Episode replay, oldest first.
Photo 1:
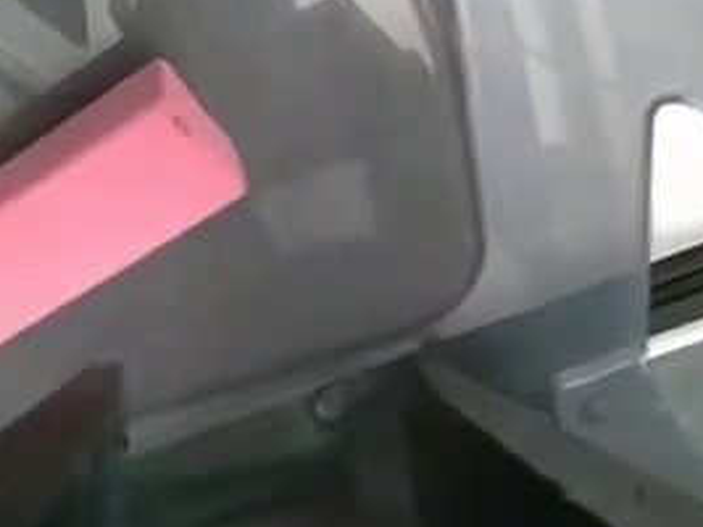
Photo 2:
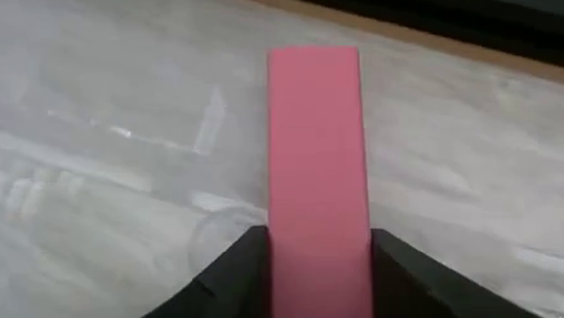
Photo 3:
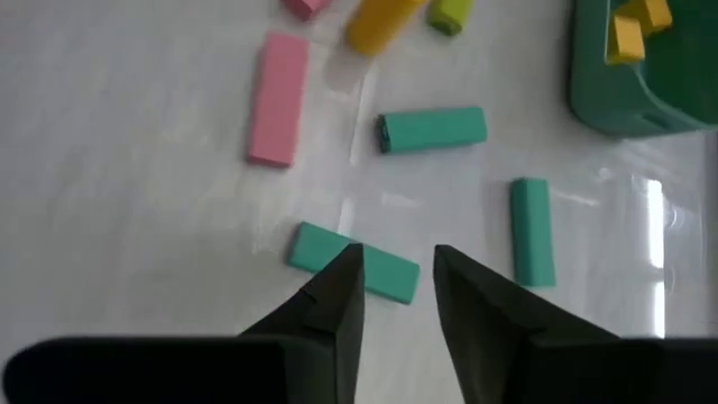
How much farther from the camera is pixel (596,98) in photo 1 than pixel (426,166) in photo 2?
6.0 centimeters
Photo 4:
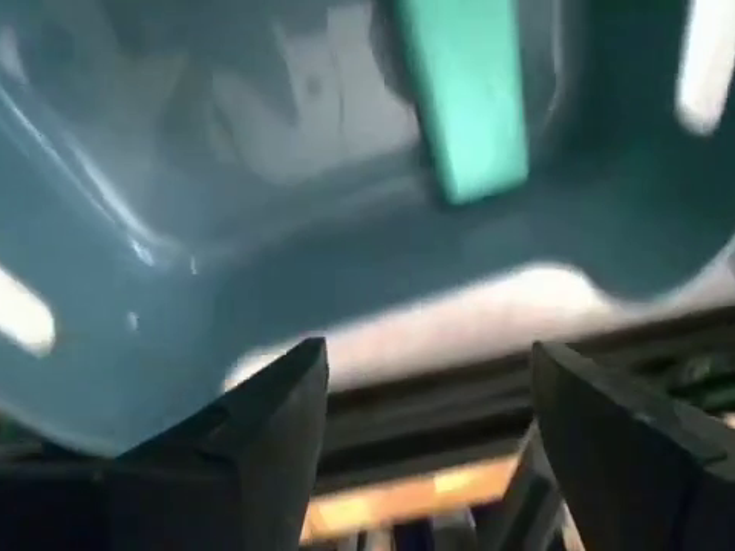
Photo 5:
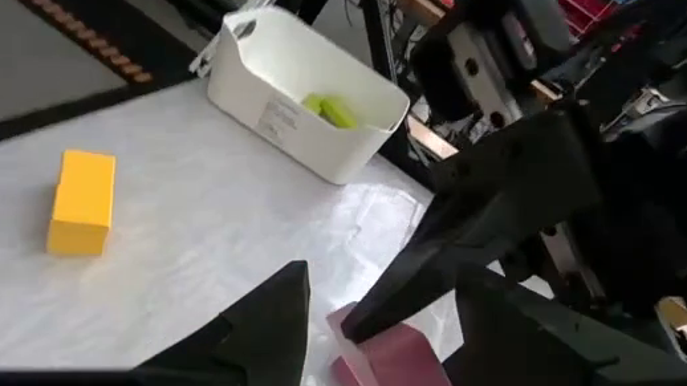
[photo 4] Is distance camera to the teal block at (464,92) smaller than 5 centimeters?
No
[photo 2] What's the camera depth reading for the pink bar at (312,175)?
Around 10.1 centimeters
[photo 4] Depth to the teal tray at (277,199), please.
Around 15.0 centimeters
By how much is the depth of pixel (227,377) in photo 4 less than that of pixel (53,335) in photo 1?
3.7 centimeters
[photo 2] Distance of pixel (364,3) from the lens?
Around 12.8 centimeters
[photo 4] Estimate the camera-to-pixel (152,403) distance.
Around 13.6 centimeters
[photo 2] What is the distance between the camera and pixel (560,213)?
Around 11.0 centimeters
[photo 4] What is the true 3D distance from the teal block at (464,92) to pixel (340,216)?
Around 5.3 centimeters
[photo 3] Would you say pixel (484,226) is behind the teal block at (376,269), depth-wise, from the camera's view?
Yes
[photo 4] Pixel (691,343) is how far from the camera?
Around 20.5 centimeters
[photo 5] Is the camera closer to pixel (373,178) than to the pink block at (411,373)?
No
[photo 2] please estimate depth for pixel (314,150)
Around 10.3 centimeters
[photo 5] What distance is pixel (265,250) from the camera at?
Around 33.8 centimeters
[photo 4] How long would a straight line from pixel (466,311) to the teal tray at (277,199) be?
Around 9.2 centimeters
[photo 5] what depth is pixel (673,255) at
Around 13.1 centimeters
